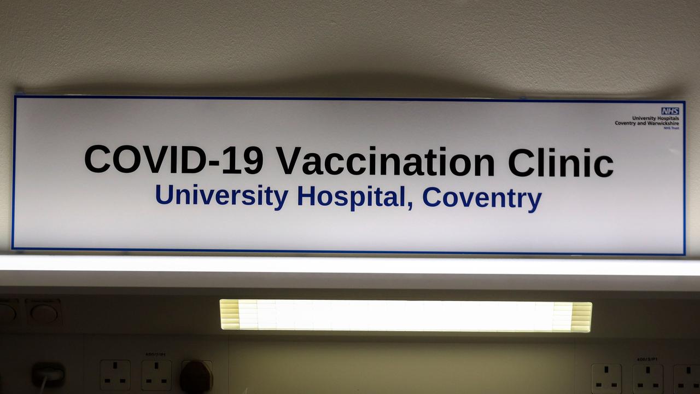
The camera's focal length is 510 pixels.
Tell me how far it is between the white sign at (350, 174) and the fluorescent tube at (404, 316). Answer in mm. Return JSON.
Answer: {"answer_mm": 259}
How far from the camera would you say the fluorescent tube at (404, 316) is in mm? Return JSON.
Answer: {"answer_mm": 837}
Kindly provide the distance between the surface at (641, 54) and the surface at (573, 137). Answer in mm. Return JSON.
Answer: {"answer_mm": 187}
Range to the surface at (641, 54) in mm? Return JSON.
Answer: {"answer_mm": 894}
